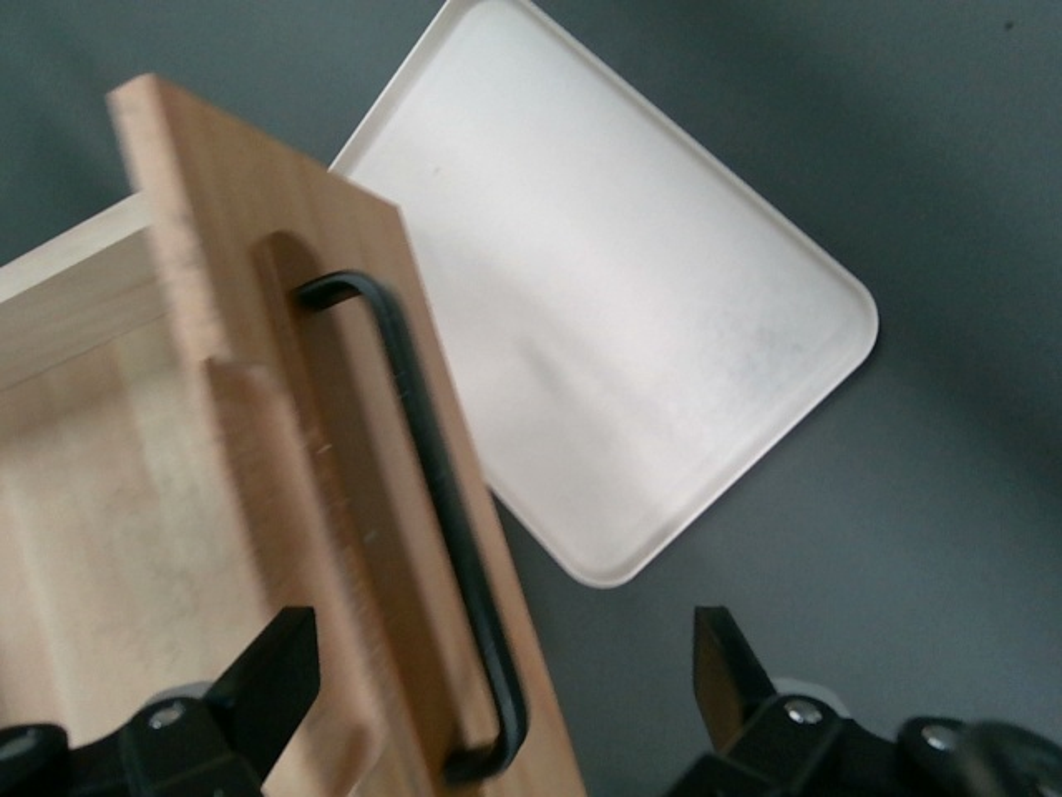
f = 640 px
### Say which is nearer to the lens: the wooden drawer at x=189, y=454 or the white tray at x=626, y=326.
The wooden drawer.

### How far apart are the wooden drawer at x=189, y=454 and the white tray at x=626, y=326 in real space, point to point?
27.9 centimetres.

